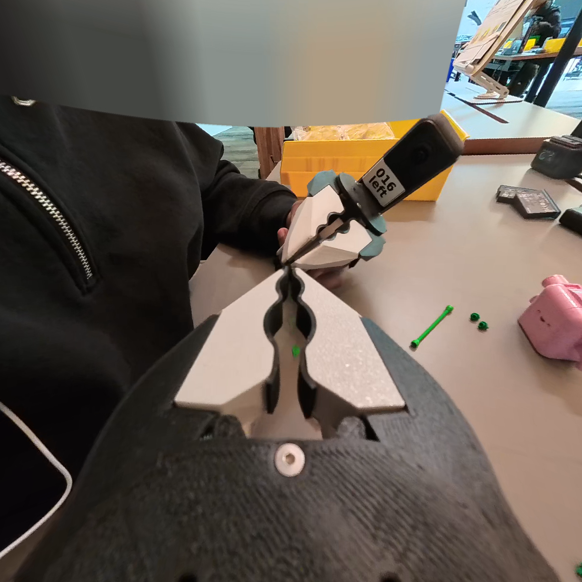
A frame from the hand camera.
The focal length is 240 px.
If I'm looking through this camera, how far away is the pink block near x=557, y=324? In centimeters, please.
Answer: 19.9
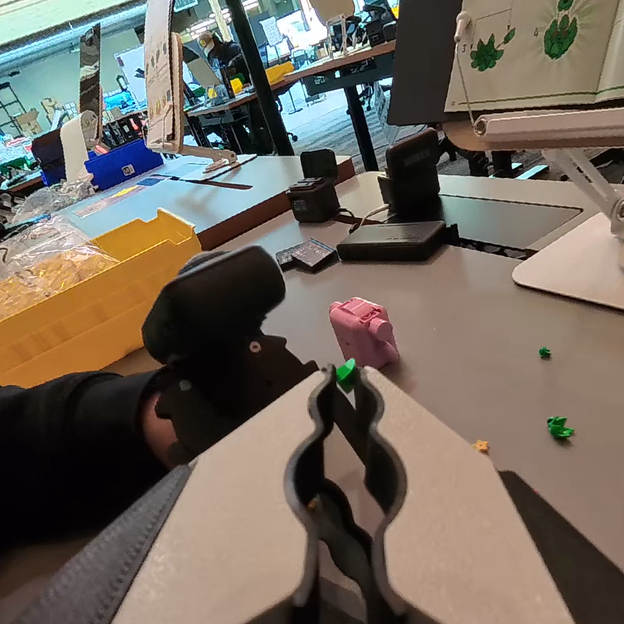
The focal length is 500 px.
If I'm looking through this camera, how far away is pixel x=312, y=385? In centimeters, please.
Answer: 11.9
